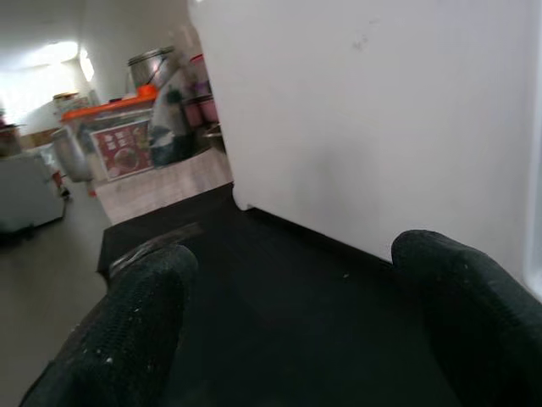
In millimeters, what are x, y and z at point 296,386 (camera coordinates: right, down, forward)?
(17, 147, 275)

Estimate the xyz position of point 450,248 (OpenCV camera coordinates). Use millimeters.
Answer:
(41, 11, 81)

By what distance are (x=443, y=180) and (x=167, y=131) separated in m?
1.135

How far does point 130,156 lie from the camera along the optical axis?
4.002 feet

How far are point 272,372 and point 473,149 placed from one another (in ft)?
0.789

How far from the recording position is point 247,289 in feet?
1.350

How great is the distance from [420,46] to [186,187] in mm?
1167

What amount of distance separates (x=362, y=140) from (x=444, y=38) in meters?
0.120

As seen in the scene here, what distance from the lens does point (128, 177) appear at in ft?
4.018

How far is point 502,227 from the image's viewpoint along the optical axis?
25.7 cm

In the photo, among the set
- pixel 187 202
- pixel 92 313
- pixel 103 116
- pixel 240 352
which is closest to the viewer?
pixel 92 313

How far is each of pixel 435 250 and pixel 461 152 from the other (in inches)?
8.45

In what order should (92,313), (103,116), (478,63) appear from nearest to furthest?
(92,313), (478,63), (103,116)

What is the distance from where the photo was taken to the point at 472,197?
26.9cm

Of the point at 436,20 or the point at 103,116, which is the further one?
the point at 103,116

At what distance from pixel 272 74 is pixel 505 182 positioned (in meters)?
0.296

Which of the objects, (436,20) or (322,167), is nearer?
(436,20)

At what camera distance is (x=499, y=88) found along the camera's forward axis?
0.228 meters

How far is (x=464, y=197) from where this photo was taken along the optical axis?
0.901ft

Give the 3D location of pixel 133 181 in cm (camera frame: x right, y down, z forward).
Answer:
(-50.6, -7.3, 122.9)

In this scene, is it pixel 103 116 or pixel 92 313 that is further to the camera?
pixel 103 116

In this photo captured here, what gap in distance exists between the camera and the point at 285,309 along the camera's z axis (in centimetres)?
36.4

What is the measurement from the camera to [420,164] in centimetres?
29.9
